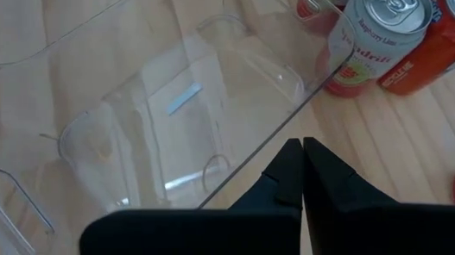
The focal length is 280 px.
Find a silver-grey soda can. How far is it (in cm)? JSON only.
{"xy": [388, 9], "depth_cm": 21.0}
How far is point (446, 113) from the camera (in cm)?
31.9
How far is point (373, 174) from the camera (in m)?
0.286
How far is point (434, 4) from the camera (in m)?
0.223
